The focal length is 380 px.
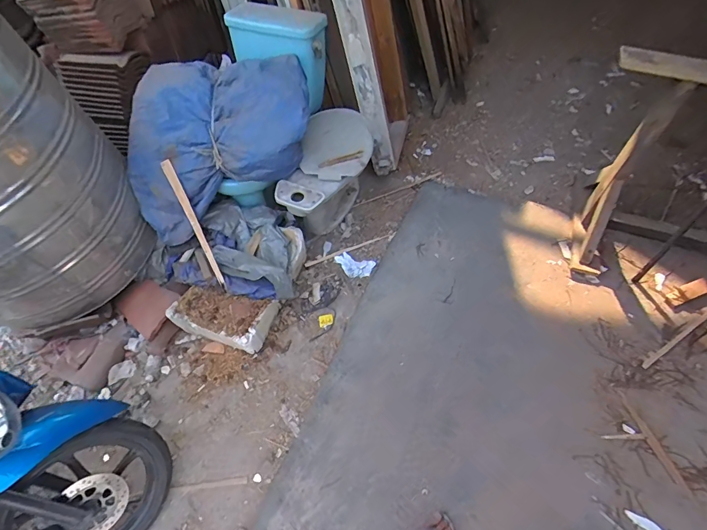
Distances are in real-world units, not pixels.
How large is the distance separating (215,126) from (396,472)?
4.723 feet

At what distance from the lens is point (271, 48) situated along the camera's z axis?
1.590 meters

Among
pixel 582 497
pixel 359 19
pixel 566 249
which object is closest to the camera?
pixel 582 497

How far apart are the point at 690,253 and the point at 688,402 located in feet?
2.710

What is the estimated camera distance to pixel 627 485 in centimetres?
124.3

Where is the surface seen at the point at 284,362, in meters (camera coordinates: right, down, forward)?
(-0.283, 0.398, 1.545)

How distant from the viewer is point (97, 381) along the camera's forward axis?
5.041 ft

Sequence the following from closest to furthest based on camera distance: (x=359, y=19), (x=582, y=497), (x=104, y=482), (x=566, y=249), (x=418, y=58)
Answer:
(x=104, y=482) < (x=582, y=497) < (x=359, y=19) < (x=566, y=249) < (x=418, y=58)

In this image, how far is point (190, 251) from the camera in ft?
5.295

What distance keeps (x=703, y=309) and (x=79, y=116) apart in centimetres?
264.2

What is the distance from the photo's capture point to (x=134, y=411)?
148.4cm

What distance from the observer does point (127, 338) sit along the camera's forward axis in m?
1.605

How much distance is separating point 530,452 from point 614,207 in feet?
4.025

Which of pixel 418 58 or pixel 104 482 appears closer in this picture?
pixel 104 482

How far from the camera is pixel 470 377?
1449 millimetres

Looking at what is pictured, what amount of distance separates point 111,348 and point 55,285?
34.5cm

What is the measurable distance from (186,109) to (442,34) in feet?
5.153

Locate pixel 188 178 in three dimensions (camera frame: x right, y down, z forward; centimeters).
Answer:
(-65.9, -34.4, 151.3)

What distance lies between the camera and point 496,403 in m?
1.409

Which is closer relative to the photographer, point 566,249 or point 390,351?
point 390,351

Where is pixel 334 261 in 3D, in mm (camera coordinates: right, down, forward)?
(-88, -15, 1794)

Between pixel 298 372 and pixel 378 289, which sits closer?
pixel 298 372

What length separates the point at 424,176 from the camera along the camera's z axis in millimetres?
2085
